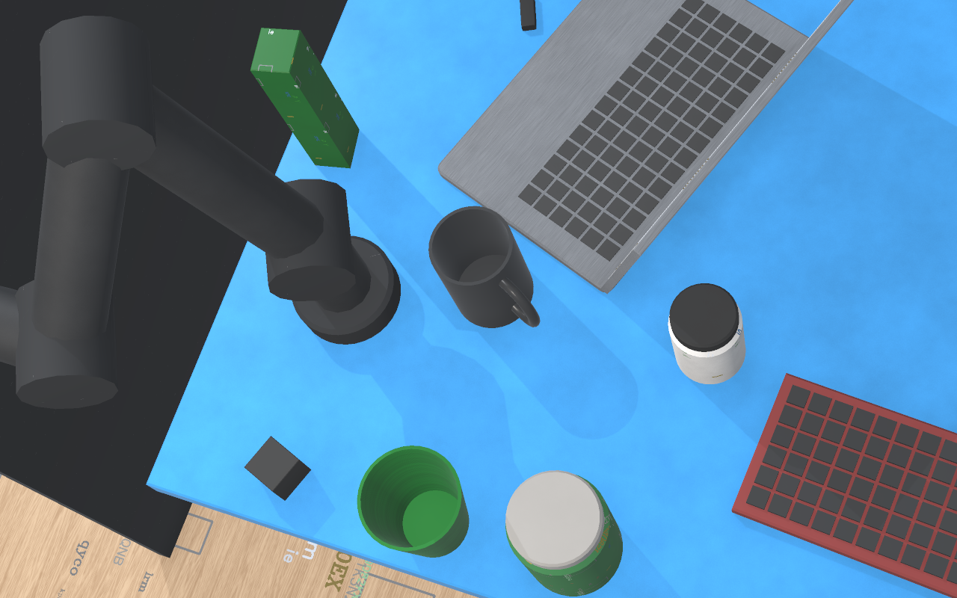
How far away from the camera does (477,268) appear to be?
4.677ft

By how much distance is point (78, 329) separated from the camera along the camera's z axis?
3.761 ft

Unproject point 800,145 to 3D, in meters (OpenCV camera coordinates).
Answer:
(0.297, -0.142, 1.410)

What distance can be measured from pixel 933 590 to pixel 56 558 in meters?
1.444

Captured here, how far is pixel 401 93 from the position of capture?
4.965 feet

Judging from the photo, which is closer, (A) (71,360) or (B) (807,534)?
(A) (71,360)

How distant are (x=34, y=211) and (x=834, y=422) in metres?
0.918

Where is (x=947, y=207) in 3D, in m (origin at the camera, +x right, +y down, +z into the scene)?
(0.418, -0.082, 1.361)

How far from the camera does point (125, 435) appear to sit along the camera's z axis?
6.643ft

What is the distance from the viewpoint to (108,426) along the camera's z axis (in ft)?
6.490

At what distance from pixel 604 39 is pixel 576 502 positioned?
1.617ft

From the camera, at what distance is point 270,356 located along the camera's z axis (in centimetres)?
144.0

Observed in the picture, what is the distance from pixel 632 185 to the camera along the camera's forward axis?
1.414 m

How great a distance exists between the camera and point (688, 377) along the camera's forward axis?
1.346 metres

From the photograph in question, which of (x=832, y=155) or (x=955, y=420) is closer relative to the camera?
(x=955, y=420)

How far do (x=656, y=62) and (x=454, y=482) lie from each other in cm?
45.5
